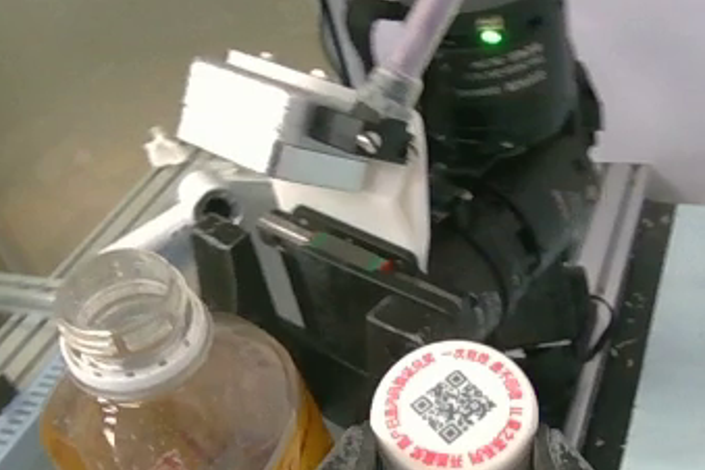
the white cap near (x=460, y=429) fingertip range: 0.013 m.
